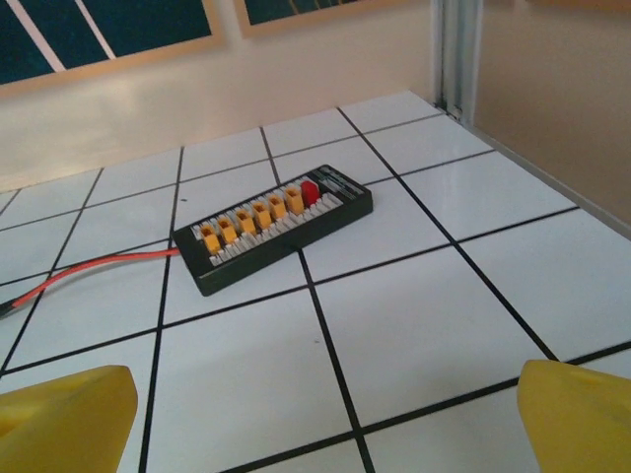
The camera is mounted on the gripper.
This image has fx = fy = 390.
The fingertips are 0.09 m off the tabletop.
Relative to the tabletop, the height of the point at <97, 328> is 0.00 m.
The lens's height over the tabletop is 0.18 m.
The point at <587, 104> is 0.03 m above the tabletop.
